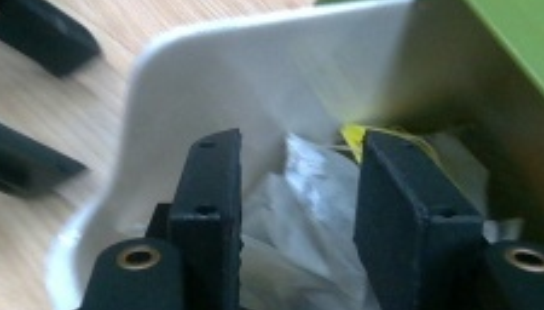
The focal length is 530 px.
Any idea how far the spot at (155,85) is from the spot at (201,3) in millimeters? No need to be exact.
Around 185 mm, point to point.
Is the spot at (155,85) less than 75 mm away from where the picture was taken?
no
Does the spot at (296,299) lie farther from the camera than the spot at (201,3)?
no
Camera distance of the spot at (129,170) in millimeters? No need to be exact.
The depth is 113 mm.
